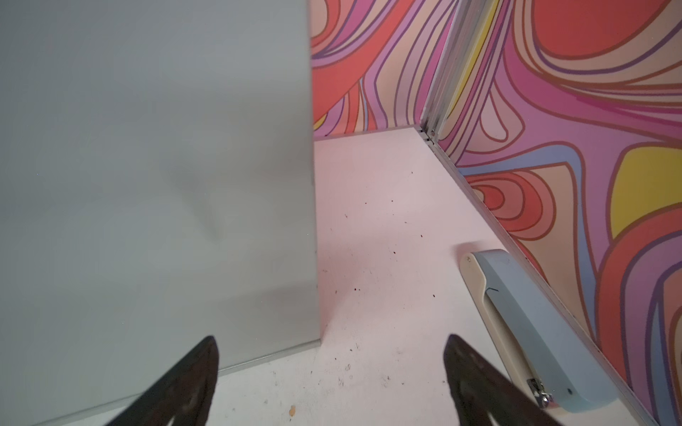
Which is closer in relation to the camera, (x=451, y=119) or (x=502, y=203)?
(x=502, y=203)

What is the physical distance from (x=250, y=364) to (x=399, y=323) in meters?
0.163

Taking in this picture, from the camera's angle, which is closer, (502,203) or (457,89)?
(502,203)

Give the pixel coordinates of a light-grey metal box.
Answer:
(147, 185)

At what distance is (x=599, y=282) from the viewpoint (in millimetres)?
290

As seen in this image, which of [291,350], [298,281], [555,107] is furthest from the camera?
[555,107]

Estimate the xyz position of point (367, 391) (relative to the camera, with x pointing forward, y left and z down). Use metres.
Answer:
(0.234, -0.040, 0.165)

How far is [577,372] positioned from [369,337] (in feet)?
0.563

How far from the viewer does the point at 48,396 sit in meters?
0.166

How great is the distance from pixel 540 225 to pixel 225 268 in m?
0.432

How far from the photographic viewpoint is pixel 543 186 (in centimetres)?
33.5

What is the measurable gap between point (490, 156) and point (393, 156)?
163 mm

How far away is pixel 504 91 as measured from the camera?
14.58 inches

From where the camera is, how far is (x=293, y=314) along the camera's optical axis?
16.5 centimetres

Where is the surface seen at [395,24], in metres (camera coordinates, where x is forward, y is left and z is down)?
(0.395, -0.115, -0.291)

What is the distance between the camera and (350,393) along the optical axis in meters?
0.233

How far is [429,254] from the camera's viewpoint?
12.79 inches

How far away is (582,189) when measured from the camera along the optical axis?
0.951ft
